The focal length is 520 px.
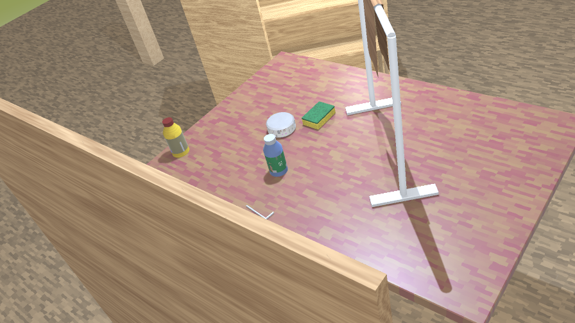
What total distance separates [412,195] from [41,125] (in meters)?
0.82

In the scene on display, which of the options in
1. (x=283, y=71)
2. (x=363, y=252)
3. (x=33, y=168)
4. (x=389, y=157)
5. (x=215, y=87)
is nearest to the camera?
(x=33, y=168)

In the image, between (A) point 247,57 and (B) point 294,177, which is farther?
(A) point 247,57

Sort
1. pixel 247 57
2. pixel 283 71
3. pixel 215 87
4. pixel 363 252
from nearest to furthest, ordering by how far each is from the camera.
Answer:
pixel 363 252 → pixel 283 71 → pixel 247 57 → pixel 215 87

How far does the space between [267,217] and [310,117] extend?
1.227 feet

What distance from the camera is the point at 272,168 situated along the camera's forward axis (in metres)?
1.39

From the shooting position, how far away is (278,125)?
151.3cm

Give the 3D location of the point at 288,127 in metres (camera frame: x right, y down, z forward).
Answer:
(0.003, -0.099, 1.506)

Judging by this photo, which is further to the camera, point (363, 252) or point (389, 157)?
point (389, 157)

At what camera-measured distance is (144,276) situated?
97.0cm

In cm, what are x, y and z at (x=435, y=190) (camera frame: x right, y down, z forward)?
(35.1, 6.9, 123.7)

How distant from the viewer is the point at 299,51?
248.5 cm

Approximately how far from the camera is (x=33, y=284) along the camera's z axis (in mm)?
2389

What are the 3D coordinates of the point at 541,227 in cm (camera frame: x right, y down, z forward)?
(100.9, 26.4, 207.2)

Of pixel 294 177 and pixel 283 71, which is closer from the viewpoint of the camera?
pixel 294 177

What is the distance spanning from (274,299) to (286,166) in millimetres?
796

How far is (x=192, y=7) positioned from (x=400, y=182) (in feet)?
4.40

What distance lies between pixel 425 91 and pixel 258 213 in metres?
0.64

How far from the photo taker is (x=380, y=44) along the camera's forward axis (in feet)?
3.99

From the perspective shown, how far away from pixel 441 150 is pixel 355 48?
116.4 cm

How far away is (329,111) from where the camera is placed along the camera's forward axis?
1533mm

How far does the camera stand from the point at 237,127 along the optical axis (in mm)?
1608

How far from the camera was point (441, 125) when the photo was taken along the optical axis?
1.42 m
